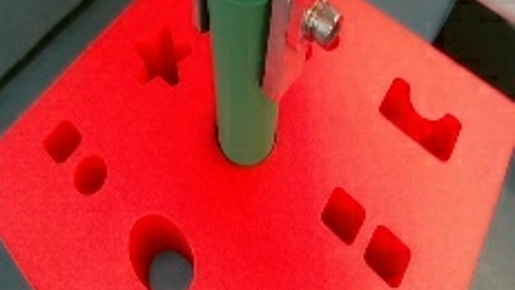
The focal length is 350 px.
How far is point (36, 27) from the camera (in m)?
0.275
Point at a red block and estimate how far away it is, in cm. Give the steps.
Pixel: (346, 257)
Edge pixels: (15, 122), (474, 270)
Size in the image = sqrt((474 - 15)^2 + (270 - 122)^2) = 482 px
True size ≈ 25.1 cm
Distance from the camera = focal length * true size / size in the image = 350 * 25.1 / 482 = 18.2 cm
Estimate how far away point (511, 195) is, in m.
0.236
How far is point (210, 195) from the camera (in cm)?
18.4
